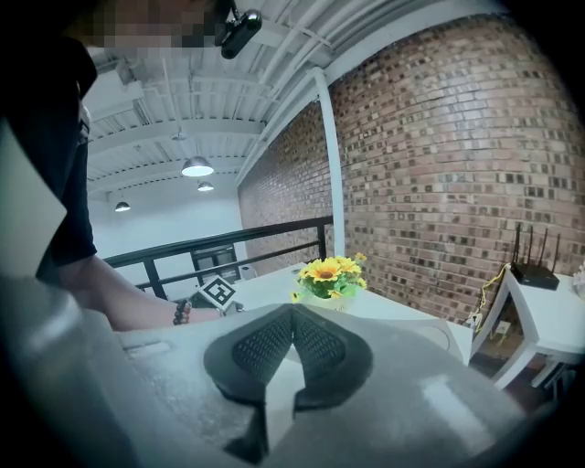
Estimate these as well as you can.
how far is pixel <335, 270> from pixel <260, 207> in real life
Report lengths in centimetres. 311.0 cm.
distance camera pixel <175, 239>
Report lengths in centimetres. 397.2 cm.
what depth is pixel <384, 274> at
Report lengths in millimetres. 1000 mm.
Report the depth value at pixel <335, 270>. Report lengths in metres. 0.346 m.
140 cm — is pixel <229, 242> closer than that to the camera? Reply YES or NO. YES.
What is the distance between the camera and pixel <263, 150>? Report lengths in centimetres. 251.2 cm.
